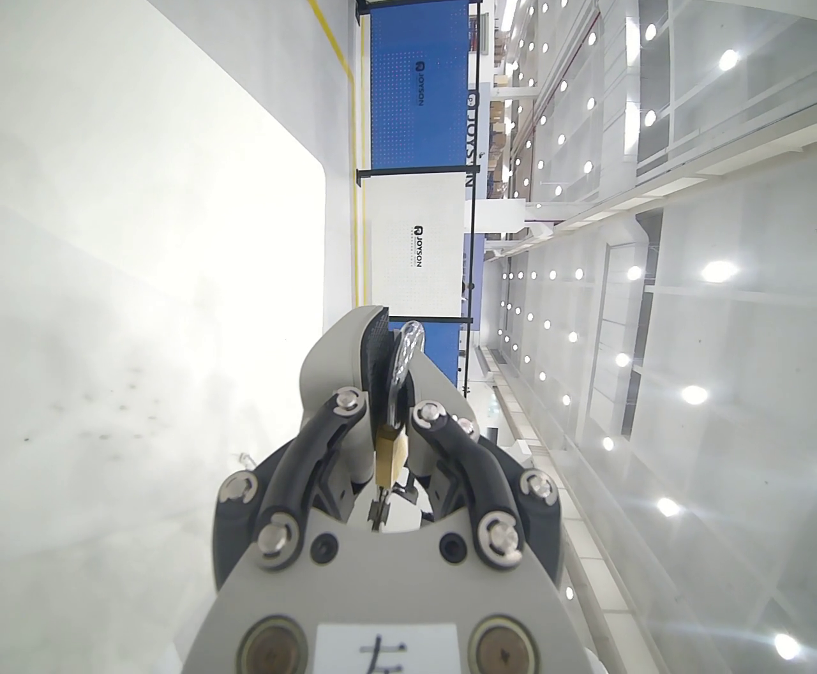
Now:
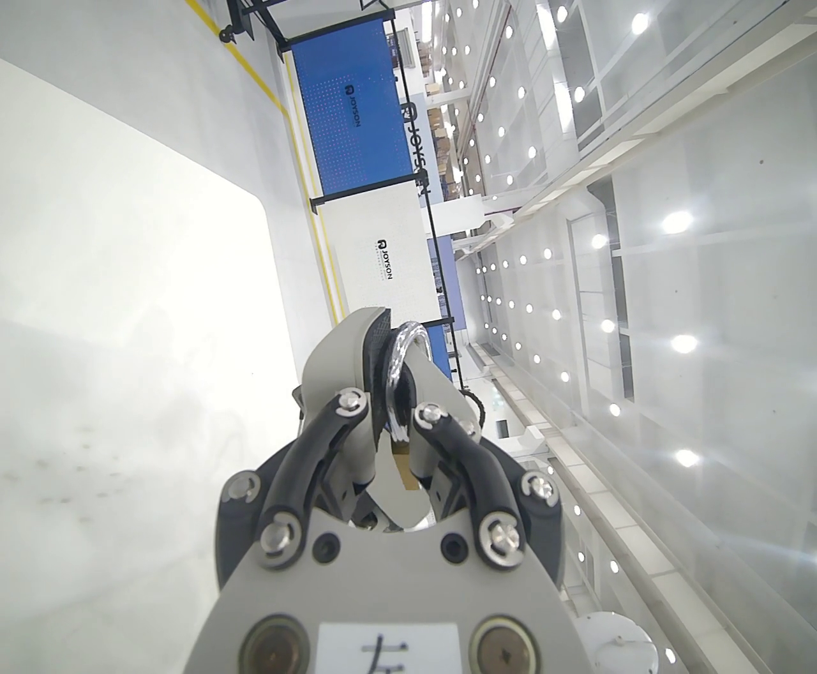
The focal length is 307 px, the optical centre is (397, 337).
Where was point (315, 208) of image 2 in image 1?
[360, 180]
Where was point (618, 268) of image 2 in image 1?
[647, 304]
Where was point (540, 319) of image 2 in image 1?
[556, 338]
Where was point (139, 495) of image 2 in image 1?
[167, 443]
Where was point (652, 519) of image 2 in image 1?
[618, 557]
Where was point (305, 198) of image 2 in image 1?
[352, 169]
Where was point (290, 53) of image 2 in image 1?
[367, 17]
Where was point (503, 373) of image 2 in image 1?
[506, 383]
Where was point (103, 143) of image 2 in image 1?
[192, 83]
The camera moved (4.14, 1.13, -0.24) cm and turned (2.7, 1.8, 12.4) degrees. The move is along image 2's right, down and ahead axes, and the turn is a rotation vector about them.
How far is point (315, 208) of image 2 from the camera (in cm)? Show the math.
Match in image 1: (360, 180)
Lens distortion: small
Corrected for the turn = (360, 180) rotated by (-2.7, -1.8, -12.4) degrees = (320, 209)
Shift in x = 320 - 315 = 5 px, too small to triangulate
Depth ≈ 294.2 cm
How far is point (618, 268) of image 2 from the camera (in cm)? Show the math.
Match in image 1: (647, 304)
Lens distortion: too large to triangulate
Depth ≈ 617.5 cm
